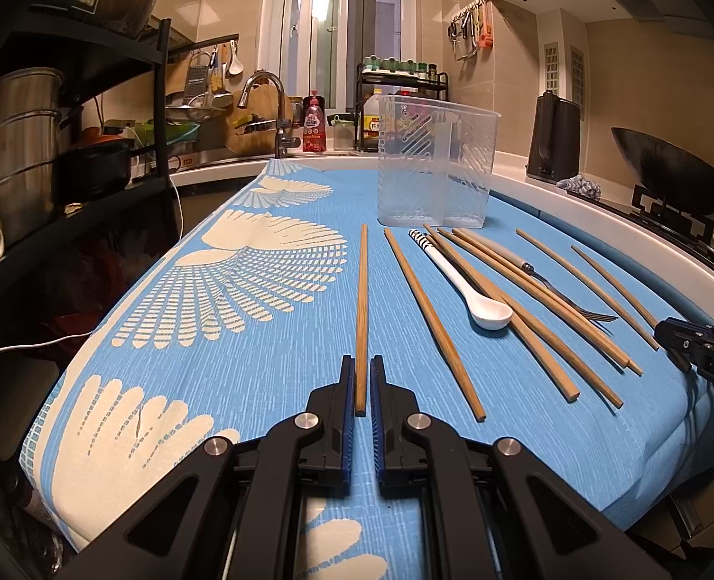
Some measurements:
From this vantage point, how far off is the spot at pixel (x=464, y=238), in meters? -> 0.290
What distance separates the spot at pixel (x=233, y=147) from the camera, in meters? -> 1.109
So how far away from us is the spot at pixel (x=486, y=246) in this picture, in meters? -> 0.266
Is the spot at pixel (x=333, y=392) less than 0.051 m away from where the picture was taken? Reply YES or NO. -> NO.
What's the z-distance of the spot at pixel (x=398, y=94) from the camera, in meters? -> 1.085
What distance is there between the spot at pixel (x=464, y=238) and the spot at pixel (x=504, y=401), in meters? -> 0.211
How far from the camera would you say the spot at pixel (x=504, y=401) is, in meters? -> 0.113
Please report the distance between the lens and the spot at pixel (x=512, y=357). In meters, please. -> 0.137
